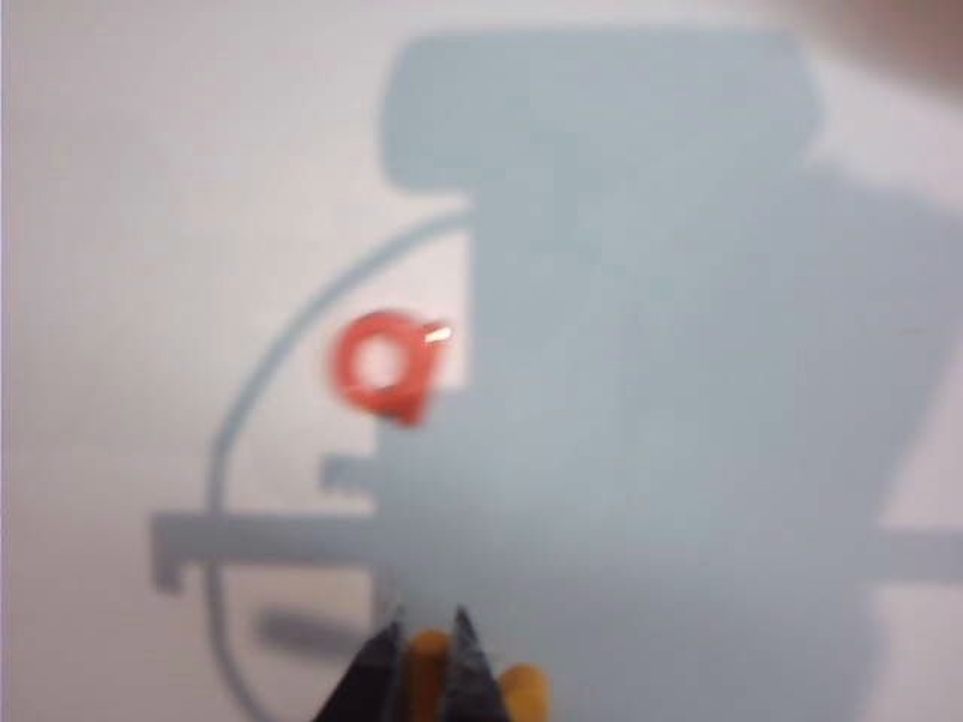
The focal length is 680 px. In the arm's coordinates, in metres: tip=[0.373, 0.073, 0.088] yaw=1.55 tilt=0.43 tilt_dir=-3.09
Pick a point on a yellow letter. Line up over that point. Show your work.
Yellow letter: at (429, 662)
Spot straight below the gripper: (461, 499)
Gap right in the image ≈ 0.000 m
Gap up in the image ≈ -0.007 m
Image right, in the arm's axes = (cos(yaw), sin(yaw)) = (cos(1.55), sin(1.55)) = (0.021, 1.000)
Image up, in the arm's axes = (-sin(yaw), cos(yaw)) = (-1.000, 0.021)
Move = gap right × image right + gap up × image up = 0.000 × (0.021, 1.000) + (-0.007) × (-1.000, 0.021) = (0.007, 0.000) m
Target = tip + move = (0.373, 0.073) + (0.007, 0.000) = (0.380, 0.073) m
Length of the move = √(0.007² + 0.000²) = 0.007 m
Lined up before the move (within 0.02 m)? 0.007 < 0.02, so yes
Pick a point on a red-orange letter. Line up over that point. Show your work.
Red-orange letter: at (388, 366)
Spot straight below the gripper: (461, 499)
Gap right in the image ≈ -0.015 m
Gap up in the image ≈ 0.030 m
Image right, in the arm's axes = (cos(yaw), sin(yaw)) = (cos(1.55), sin(1.55)) = (0.021, 1.000)
Image up, in the arm's axes = (-sin(yaw), cos(yaw)) = (-1.000, 0.021)
Move = gap right × image right + gap up × image up = -0.015 × (0.021, 1.000) + 0.030 × (-1.000, 0.021) = (-0.030, -0.014) m
Target = tip + move = (0.373, 0.073) + (-0.030, -0.014) = (0.343, 0.059) m
Length of the move = √((-0.030)² + (-0.014)²) = 0.033 m
Lined up before the move (within 0.02 m)? 0.033 ≥ 0.02, so no
